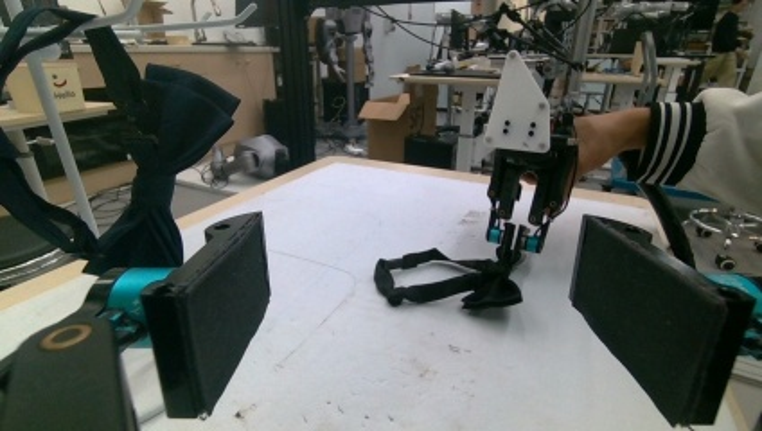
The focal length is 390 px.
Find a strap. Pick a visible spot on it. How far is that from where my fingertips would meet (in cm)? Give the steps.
Where the fingertips would meet: pixel (414, 241), depth ~ 11.4 cm
Strap: pixel (496, 291), depth ~ 32.1 cm
Ahead = object depth - fingertip depth = 32.1 - 11.4 = 20.7 cm
Right of the fingertips ~ 8.5 cm
Down from the fingertips ~ 5.6 cm
Straight-line distance = sqrt(ahead**2 + right**2 + down**2) = sqrt(20.7**2 + 8.5**2 + 5.6**2) = 23.1 cm
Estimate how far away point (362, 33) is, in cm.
364.2
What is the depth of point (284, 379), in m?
0.252
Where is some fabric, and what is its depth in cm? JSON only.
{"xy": [699, 157], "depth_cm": 36.4}
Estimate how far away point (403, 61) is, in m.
4.728
